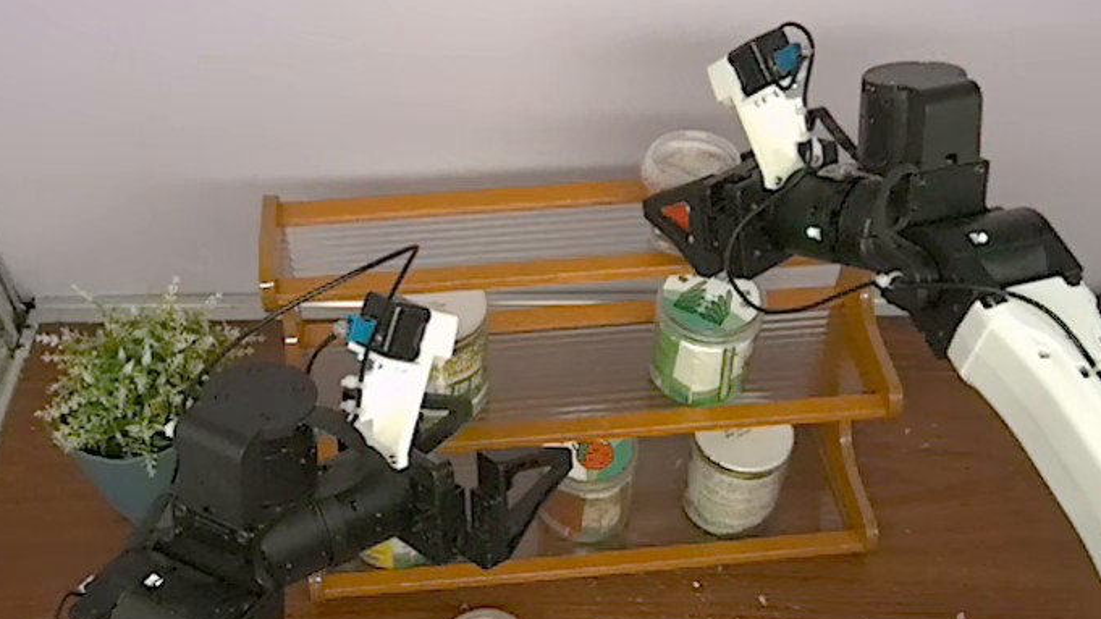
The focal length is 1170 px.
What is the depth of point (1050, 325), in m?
0.594
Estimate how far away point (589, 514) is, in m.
1.003
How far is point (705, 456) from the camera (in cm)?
97.1
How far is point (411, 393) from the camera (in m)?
0.649
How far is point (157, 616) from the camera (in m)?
0.555
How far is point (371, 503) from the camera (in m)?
0.645
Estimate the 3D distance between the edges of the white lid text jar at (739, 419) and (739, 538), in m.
0.113
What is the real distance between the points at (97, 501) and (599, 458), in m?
0.455
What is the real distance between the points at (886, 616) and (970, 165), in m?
0.468
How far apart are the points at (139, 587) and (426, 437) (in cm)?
24.0
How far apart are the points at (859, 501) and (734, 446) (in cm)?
14.1
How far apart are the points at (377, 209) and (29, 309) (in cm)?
57.8
